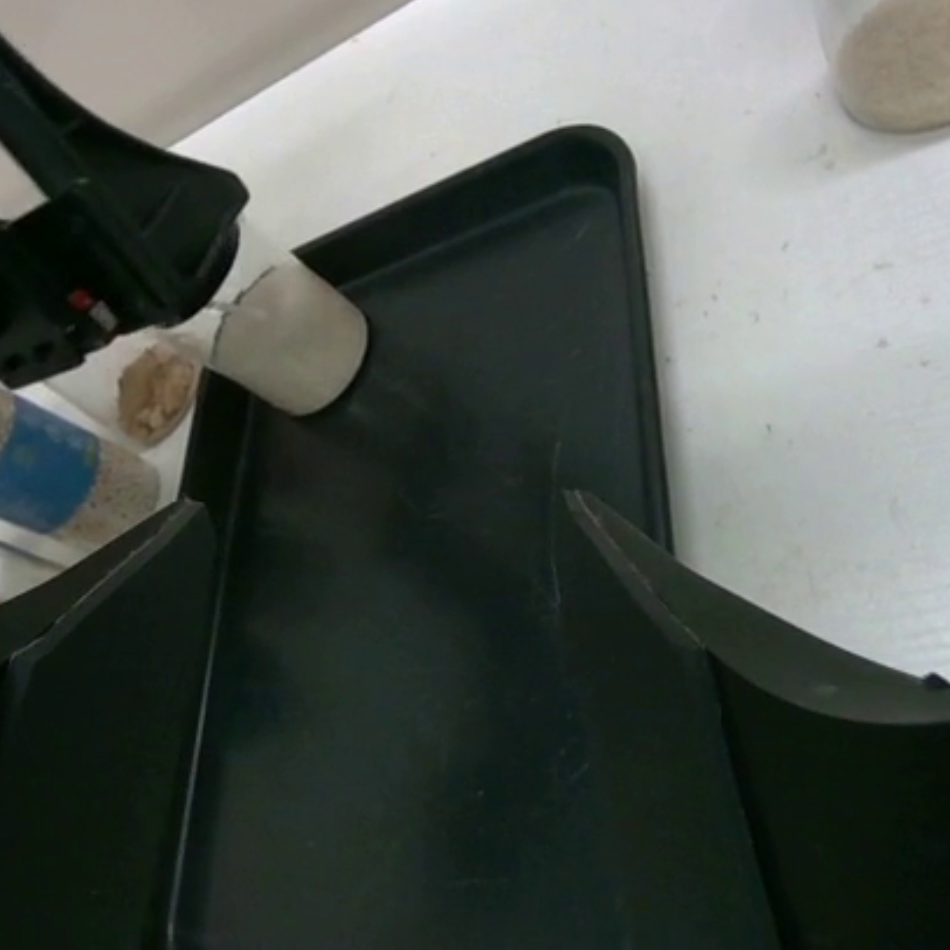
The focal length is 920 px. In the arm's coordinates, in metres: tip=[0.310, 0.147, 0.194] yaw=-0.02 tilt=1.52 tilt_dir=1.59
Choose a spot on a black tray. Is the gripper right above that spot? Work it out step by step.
Black tray: pixel (395, 797)
Going straight down, the gripper lands at: (762, 748)
Gap right in the image ≈ -0.131 m
Gap up in the image ≈ 0.005 m (measured parallel to the ground, though from here the point appears below the landing spot)
Image right, in the arm's axes = (cos(yaw), sin(yaw)) = (cos(-0.02), sin(-0.02)) = (1.000, -0.020)
Image up, in the arm's axes = (-sin(yaw), cos(yaw)) = (0.020, 1.000)
Move = gap right · image right + gap up · image up = -0.131 · (1.000, -0.020) + 0.005 · (0.020, 1.000) = (-0.131, 0.008) m
New position = tip + move = (0.310, 0.147) + (-0.131, 0.008) = (0.179, 0.155) m
Distance to move = √((-0.131)² + 0.008²) = 0.131 m
Lined up (within 0.02 m)? 0.131 ≥ 0.02, so no
